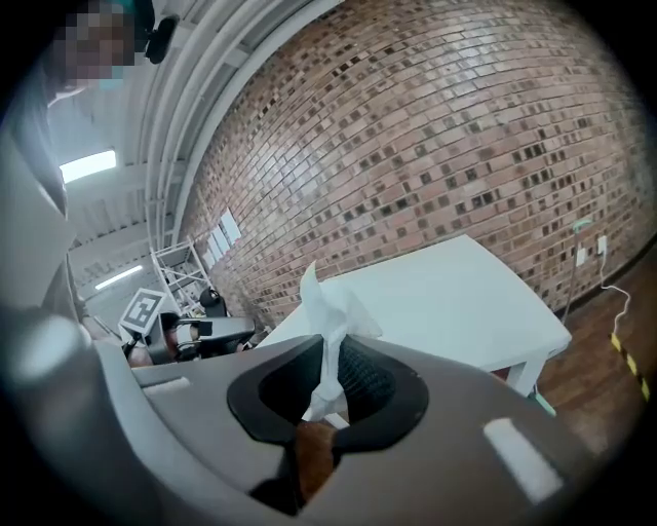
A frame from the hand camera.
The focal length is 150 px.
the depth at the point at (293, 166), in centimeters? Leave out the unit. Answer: 77.6
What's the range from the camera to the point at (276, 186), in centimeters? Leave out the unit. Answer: 87.0
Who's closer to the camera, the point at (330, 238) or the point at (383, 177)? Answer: point at (383, 177)
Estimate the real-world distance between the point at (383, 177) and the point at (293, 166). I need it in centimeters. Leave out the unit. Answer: 49.9
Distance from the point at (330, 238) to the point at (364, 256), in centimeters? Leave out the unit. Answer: 21.3
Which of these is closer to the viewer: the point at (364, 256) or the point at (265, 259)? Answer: point at (364, 256)
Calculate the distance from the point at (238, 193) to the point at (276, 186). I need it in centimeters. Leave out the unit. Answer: 42.8
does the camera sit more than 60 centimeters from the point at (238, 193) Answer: Yep.
